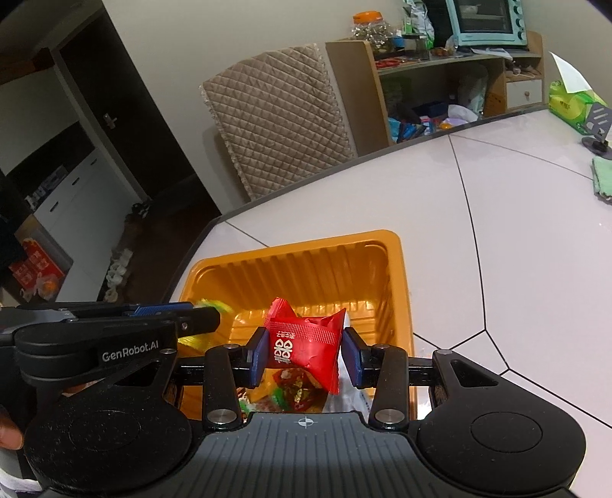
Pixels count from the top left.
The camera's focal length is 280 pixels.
1. Is the red packet at (306, 340) nearer to the point the photo was taken from than the point at (329, 284)?
Yes
2. What is the Euclidean distance between the point at (329, 284) and the point at (121, 87)? In millimeters, please.
2922
3. between the orange plastic tray at (344, 252) and the point at (354, 216) which is further from camera
point at (354, 216)
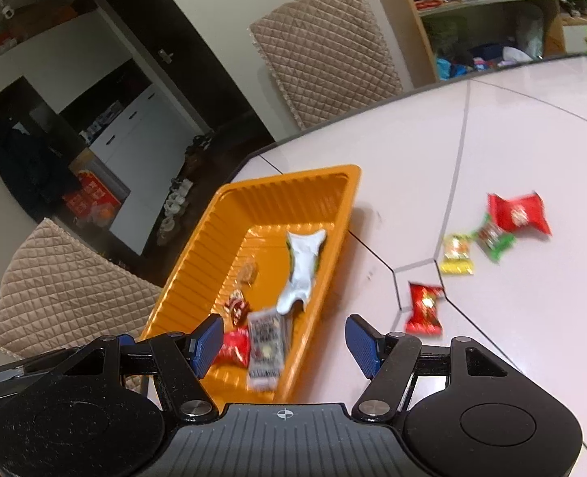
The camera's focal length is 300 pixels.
4. Is the point at (310, 250) nearer to the point the photo was taken from than the small red candy at (424, 310)?
No
5. What is the Euclidean distance between the point at (475, 350) and the white table at (509, 137)? In millimeters, please.
380
6. between the yellow candy at (456, 253) and the white table at (509, 137) which is further from camera
white table
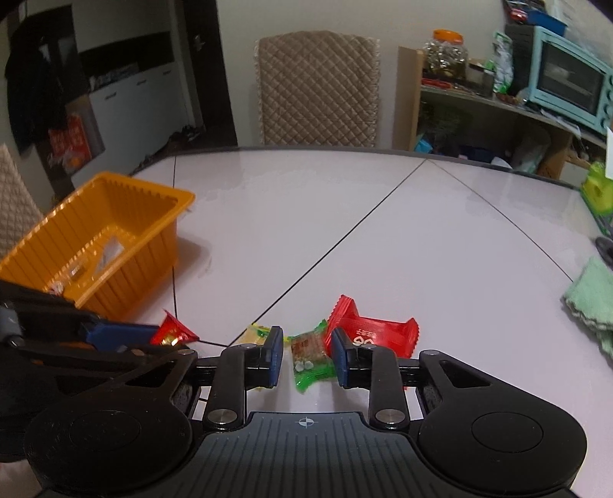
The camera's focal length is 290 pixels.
7. Is the orange tray at (127, 253) nearer to the point the photo was taken from than the point at (446, 119)?
Yes
8. What is the Euclidean distance between the point at (229, 247) and the orange tray at (127, 253)? In millimeters, please.
113
9. between the point at (272, 213) and the point at (112, 110) which is further from camera
point at (112, 110)
